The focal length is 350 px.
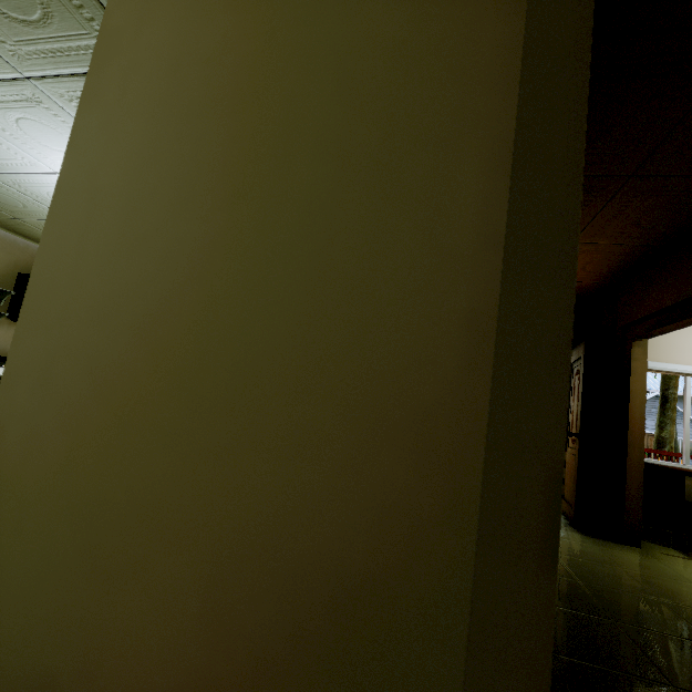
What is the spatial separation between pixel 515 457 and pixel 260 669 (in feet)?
1.55

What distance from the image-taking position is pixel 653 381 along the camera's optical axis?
32.0 metres

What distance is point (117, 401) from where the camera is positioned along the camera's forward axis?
633 mm

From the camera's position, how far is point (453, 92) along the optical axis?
1.96ft

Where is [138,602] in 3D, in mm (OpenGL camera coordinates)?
(-329, -409, -562)

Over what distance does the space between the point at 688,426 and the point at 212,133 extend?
6227 millimetres

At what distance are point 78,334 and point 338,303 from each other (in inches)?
20.1

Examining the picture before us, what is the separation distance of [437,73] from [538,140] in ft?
0.70

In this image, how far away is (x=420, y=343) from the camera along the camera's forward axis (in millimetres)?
538

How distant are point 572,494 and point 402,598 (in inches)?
181

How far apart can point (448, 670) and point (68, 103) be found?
369 cm

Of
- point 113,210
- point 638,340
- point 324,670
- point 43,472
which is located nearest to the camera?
point 324,670

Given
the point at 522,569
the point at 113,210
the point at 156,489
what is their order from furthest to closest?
the point at 113,210 → the point at 156,489 → the point at 522,569

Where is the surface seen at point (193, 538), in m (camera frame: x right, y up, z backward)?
(-0.24, -0.31, -0.56)

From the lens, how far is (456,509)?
1.60 feet

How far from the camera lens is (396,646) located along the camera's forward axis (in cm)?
47

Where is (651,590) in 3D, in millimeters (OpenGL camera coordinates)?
(2188, -1754, -2512)

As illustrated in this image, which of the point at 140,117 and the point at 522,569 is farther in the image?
the point at 140,117

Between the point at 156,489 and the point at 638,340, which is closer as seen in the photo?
the point at 156,489

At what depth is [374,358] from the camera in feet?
1.80

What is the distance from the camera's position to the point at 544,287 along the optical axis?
51 cm

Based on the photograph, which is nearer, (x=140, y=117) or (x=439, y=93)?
(x=439, y=93)

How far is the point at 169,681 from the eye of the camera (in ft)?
1.74
